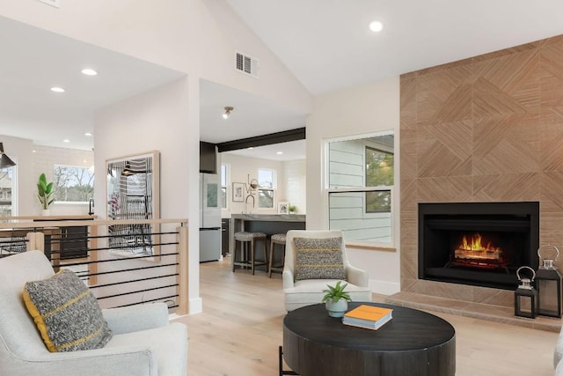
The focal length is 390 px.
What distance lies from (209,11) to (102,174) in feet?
9.20

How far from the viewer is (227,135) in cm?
743

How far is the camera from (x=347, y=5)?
4.05 meters

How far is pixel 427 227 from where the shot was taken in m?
4.77

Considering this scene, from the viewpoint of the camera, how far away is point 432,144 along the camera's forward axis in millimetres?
4652

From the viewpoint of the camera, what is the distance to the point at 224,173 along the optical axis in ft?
32.1

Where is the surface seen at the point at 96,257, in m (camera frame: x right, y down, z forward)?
(-2.65, 0.99, 5.62)

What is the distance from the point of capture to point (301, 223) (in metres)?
6.63

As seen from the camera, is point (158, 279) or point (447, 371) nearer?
point (447, 371)

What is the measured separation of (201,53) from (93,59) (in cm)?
108

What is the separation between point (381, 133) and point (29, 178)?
7.18 meters

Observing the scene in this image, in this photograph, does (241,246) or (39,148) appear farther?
(39,148)

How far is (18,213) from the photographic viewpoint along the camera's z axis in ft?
26.1

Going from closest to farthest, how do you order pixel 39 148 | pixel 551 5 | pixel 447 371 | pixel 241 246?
1. pixel 447 371
2. pixel 551 5
3. pixel 241 246
4. pixel 39 148

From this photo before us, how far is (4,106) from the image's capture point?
18.2ft

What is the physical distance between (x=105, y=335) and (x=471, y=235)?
4140mm

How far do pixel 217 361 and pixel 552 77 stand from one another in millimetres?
4079

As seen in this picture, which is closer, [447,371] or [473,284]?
[447,371]

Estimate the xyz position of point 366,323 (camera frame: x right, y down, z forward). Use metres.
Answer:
(0.51, 0.81, 2.34)

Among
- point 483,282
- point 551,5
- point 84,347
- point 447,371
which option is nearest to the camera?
point 84,347

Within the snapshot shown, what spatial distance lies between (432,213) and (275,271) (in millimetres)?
2755

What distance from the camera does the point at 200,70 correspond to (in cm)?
423

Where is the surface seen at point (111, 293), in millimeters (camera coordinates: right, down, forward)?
(-2314, 1435, 5348)
